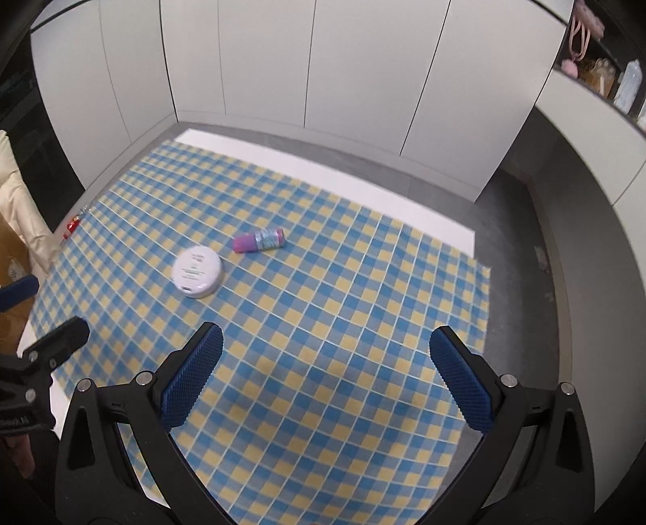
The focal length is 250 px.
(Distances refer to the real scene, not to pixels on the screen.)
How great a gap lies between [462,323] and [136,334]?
0.36 metres

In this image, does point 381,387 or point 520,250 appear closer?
point 381,387

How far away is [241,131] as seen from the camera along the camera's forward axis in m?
1.18

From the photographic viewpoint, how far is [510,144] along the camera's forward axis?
751 millimetres

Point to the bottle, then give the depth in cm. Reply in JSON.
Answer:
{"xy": [259, 238], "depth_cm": 25.7}

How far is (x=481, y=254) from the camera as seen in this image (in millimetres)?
917

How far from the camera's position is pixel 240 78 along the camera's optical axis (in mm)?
932

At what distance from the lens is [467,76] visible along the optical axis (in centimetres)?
62.7

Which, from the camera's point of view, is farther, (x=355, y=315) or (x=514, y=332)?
(x=514, y=332)

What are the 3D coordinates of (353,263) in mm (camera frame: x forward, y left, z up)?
(274, -33, -10)

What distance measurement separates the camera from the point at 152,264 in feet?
0.80

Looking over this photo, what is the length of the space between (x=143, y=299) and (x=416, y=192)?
3.591 ft

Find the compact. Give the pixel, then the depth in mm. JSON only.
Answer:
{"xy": [198, 271], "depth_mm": 230}

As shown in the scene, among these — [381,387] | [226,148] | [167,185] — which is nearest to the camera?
[381,387]

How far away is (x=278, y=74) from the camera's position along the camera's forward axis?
0.88 m

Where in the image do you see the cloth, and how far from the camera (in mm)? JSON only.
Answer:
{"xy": [343, 282], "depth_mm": 260}

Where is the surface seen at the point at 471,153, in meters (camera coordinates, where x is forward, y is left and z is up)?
(0.882, -0.642, 0.441)

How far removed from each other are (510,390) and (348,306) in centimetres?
19.5

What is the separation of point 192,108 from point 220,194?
1318 millimetres

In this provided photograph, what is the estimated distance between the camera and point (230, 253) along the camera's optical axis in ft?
0.87
